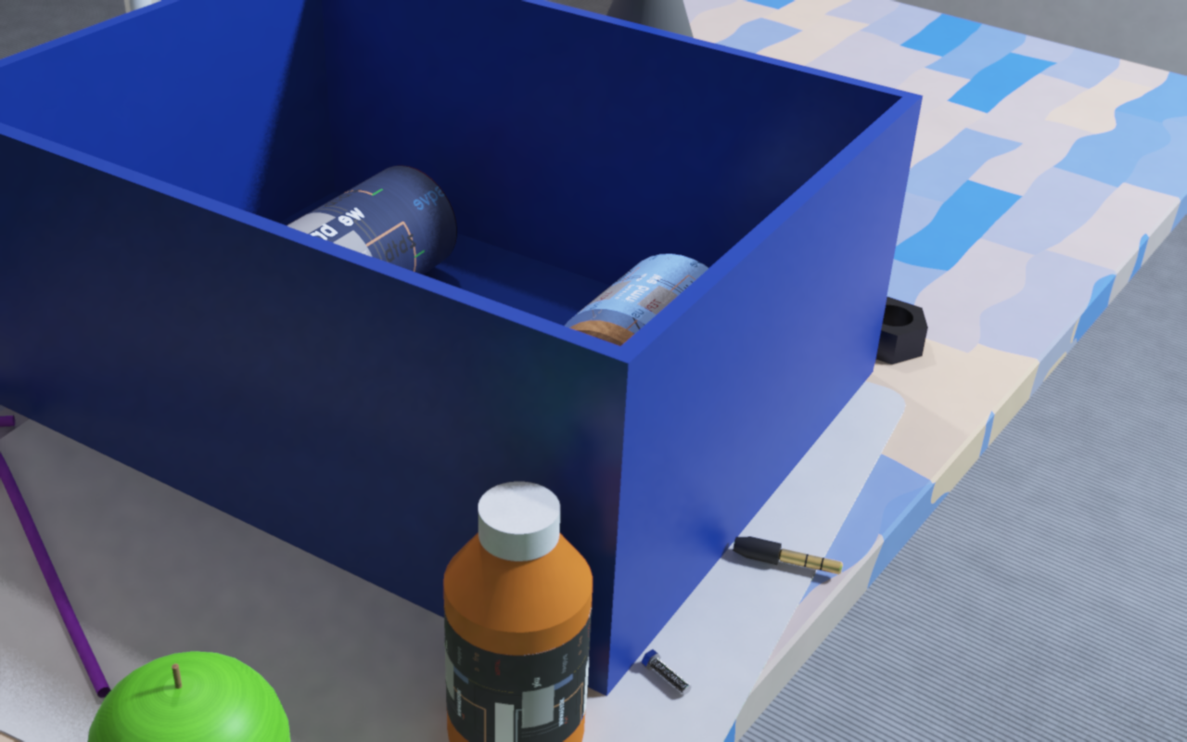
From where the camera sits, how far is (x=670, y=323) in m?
0.534

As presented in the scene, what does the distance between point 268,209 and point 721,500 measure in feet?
1.355

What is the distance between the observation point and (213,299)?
620 mm

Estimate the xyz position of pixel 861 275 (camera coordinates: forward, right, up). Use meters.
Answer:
(0.736, 0.139, 0.049)

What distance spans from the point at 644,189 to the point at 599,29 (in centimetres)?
9.7

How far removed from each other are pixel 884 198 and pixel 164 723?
43.0 cm

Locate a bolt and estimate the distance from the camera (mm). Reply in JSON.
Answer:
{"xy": [664, 671], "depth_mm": 610}

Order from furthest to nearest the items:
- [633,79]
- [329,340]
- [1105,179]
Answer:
[1105,179] > [633,79] > [329,340]

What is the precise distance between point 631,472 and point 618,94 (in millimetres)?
333

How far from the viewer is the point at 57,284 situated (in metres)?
0.678

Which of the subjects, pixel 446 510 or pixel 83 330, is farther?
pixel 83 330

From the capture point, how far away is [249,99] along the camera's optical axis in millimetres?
873

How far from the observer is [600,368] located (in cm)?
51.8

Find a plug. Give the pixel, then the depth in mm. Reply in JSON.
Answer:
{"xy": [783, 555], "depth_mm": 673}

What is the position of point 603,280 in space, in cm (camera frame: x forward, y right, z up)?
(88.6, 0.6, 5.6)

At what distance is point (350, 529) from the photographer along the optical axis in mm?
646

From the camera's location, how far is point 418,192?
2.773 ft

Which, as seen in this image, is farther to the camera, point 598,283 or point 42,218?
point 598,283

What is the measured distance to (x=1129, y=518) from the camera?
6.977 ft
